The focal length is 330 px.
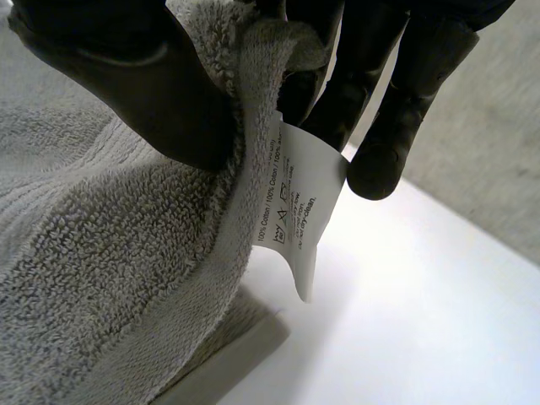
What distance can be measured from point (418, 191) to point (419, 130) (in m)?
0.101

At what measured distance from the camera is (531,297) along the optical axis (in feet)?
1.414

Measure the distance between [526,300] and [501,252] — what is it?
0.091 metres

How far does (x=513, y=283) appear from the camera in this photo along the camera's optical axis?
1.447 ft

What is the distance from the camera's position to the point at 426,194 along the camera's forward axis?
564mm

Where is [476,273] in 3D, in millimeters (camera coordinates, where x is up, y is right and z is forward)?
(-95, 268, 422)

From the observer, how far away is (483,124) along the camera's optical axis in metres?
0.500

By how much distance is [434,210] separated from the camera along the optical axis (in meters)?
0.521

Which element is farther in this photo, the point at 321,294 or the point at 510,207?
the point at 510,207

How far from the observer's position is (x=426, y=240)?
0.443 m

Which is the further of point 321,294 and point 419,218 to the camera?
point 419,218

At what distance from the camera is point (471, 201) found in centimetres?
54.1

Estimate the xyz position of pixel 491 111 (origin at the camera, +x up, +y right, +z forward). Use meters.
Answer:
(0.131, 0.334, 0.490)

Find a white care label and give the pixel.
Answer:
(296, 202)

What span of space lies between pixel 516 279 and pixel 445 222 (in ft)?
0.377

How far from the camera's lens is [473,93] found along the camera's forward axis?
1.623ft

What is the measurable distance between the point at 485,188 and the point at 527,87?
15.4 centimetres
